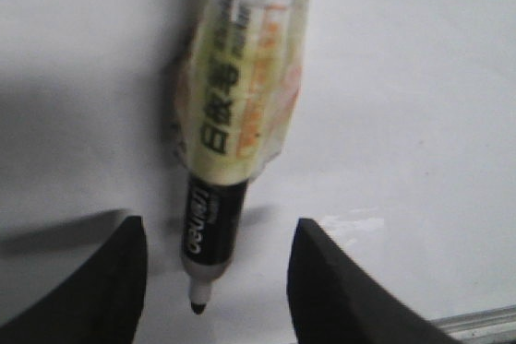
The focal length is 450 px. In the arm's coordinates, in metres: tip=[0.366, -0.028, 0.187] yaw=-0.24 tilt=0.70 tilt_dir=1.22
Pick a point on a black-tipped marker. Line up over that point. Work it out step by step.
Black-tipped marker: at (213, 231)
Going straight down, the gripper lands at: (220, 249)
Gap right in the image ≈ -0.003 m
Gap up in the image ≈ 0.004 m
Image right, in the arm's axes = (cos(yaw), sin(yaw)) = (cos(-0.24), sin(-0.24)) = (0.971, -0.238)
Image up, in the arm's axes = (-sin(yaw), cos(yaw)) = (0.238, 0.971)
Move = gap right × image right + gap up × image up = -0.003 × (0.971, -0.238) + 0.004 × (0.238, 0.971) = (-0.002, 0.005) m
Target = tip + move = (0.366, -0.028) + (-0.002, 0.005) = (0.364, -0.023) m
Length of the move = √((-0.002)² + 0.005²) = 0.005 m
Lined up to begin with (within 0.02 m)? 0.005 < 0.02, so yes
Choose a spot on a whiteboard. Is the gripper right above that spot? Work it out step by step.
Whiteboard: at (406, 83)
Going straight down, the gripper lands at: (220, 249)
Gap right in the image ≈ 0.046 m
Gap up in the image ≈ 0.043 m
Image right, in the arm's axes = (cos(yaw), sin(yaw)) = (cos(-0.24), sin(-0.24)) = (0.971, -0.238)
Image up, in the arm's axes = (-sin(yaw), cos(yaw)) = (0.238, 0.971)
Move = gap right × image right + gap up × image up = 0.046 × (0.971, -0.238) + 0.043 × (0.238, 0.971) = (0.055, 0.031) m
Target = tip + move = (0.366, -0.028) + (0.055, 0.031) = (0.421, 0.003) m
Length of the move = √(0.055² + 0.031²) = 0.063 m
Lined up (within 0.02 m)? 0.063 ≥ 0.02, so no
